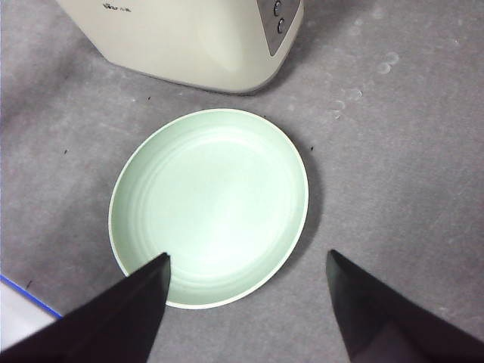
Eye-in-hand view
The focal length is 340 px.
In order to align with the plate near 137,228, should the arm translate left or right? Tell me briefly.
Left!

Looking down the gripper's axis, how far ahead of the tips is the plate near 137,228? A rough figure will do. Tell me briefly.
Approximately 20 cm.

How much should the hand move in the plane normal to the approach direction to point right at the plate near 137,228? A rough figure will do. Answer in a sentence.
It's 11 cm to the left and 10 cm down.

